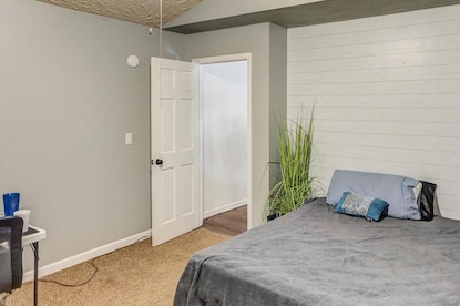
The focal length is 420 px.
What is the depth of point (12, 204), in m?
3.04
